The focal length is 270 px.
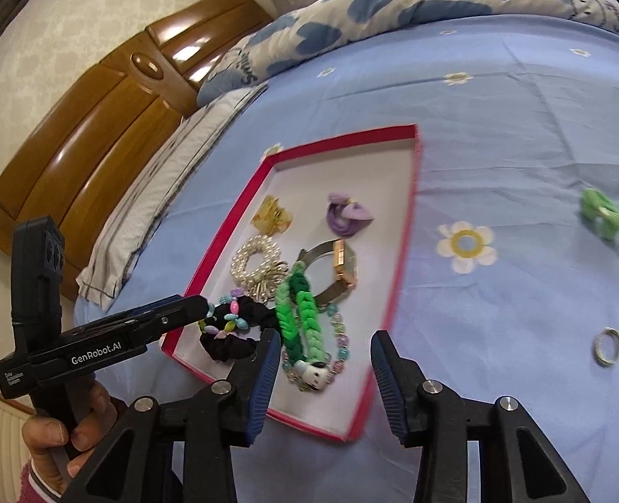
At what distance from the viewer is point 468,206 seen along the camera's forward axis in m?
0.190

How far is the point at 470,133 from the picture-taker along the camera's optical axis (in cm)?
23.1

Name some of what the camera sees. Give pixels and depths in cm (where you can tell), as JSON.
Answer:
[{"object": "red-rimmed white tray", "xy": [382, 236], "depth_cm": 21.8}, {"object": "wooden headboard", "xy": [97, 133]}, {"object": "green braided bracelet", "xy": [300, 316]}, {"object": "green hair clip", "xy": [599, 211]}, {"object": "small ring", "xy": [606, 345]}]

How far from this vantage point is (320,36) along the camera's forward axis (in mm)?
620

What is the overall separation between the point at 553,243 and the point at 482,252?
0.197 ft

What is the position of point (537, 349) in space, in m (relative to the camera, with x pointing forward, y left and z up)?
(0.108, -0.135, -0.056)

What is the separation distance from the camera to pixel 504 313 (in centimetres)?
13.3

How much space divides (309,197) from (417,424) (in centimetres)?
26.4

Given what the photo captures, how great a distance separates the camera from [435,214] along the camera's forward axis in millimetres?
203

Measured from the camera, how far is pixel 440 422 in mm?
56

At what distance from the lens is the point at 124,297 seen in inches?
16.86

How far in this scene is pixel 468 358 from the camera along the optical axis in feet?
0.429

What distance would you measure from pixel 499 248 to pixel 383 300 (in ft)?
0.314

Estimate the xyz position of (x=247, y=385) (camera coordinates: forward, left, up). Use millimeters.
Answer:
(80, 21, -44)

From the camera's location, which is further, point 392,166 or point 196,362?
point 392,166

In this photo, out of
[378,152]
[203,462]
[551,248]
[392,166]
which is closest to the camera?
[203,462]

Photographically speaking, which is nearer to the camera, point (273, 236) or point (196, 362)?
point (196, 362)

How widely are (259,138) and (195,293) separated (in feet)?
1.126
